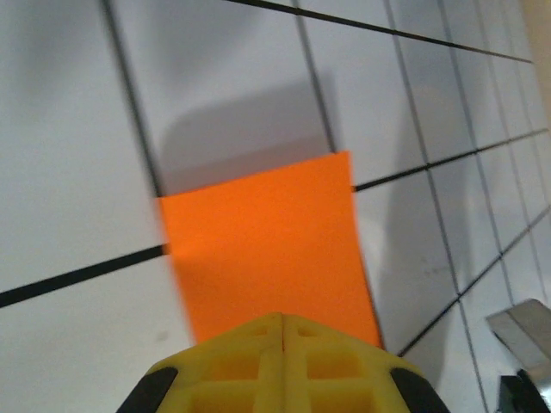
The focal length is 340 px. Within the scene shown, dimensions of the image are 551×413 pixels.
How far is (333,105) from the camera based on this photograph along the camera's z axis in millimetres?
188

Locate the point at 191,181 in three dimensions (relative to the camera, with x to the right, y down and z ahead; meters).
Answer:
(-0.031, -0.010, 0.129)

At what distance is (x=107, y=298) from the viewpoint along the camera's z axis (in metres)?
0.105

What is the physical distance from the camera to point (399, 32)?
9.82 inches

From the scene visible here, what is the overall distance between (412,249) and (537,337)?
3.57 inches

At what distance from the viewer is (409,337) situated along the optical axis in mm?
204

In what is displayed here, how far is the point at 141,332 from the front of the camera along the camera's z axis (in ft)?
0.362

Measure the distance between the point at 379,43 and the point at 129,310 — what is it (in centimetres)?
22.1

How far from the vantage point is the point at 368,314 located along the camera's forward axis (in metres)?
0.183

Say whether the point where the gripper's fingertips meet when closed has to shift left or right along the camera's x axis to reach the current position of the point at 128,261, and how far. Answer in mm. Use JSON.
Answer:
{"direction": "left", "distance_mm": 49}

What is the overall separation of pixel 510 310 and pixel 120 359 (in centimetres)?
16.0

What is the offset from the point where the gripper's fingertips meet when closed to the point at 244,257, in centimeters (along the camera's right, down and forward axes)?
(-1.3, -1.4, 4.4)

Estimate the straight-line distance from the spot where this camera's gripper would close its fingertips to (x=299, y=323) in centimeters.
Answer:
1.2

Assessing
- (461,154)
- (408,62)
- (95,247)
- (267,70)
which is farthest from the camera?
(461,154)

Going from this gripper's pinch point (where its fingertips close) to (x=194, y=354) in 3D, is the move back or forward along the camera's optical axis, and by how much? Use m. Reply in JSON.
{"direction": "back", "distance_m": 0.024}

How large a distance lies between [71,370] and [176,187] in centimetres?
6.5

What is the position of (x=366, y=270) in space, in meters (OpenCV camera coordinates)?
(0.051, 0.034, 0.187)

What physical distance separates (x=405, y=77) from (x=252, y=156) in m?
0.159

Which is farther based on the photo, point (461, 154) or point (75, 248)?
point (461, 154)

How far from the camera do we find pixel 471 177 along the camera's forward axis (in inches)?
11.64

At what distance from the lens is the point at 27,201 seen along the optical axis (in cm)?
9.6

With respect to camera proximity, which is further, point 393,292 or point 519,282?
point 519,282

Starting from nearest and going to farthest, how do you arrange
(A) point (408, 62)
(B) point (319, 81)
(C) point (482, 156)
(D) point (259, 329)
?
1. (D) point (259, 329)
2. (B) point (319, 81)
3. (A) point (408, 62)
4. (C) point (482, 156)

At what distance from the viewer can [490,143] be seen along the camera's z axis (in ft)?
1.105

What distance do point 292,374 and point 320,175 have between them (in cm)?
11.6

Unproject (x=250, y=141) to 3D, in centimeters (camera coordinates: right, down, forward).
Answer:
(-1.0, -2.9, 14.9)

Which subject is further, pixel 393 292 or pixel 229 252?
pixel 393 292
